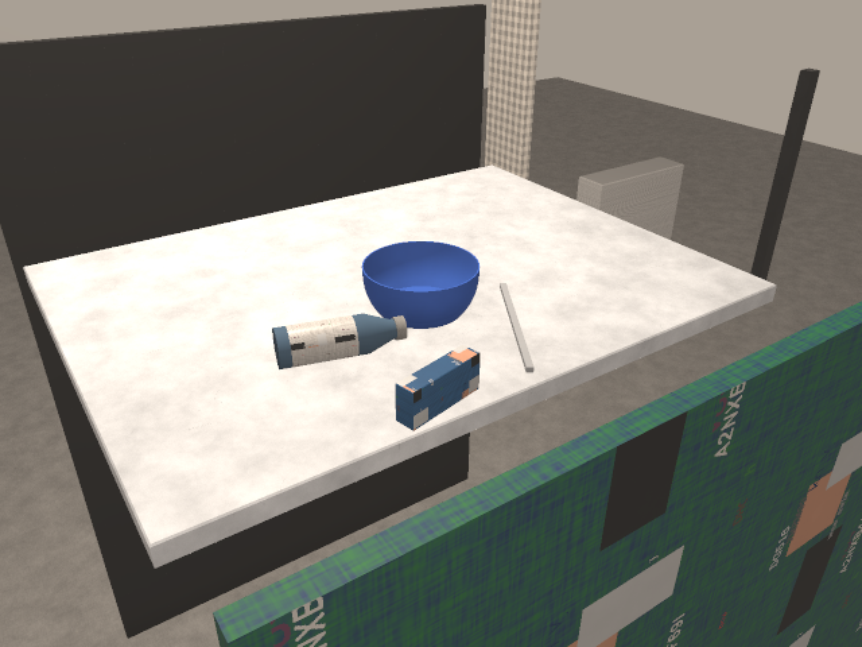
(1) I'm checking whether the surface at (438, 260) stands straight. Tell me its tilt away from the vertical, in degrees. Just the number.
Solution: 11
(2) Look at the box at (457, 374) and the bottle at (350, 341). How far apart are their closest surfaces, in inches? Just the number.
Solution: 3.7
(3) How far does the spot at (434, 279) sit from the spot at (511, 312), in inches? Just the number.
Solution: 5.4
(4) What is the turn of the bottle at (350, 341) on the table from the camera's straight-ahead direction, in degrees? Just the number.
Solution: 71
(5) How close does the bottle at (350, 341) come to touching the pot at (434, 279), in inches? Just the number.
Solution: 0.5
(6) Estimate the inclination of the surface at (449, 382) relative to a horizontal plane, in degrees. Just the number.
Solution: 89
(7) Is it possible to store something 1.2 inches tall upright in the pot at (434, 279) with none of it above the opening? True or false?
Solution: true
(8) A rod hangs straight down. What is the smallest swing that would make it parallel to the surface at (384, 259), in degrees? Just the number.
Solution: 6
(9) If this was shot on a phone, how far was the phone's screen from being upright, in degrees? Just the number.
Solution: 30
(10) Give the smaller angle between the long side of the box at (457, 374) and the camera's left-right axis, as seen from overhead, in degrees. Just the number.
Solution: 47
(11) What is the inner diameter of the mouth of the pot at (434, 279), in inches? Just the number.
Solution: 6.2
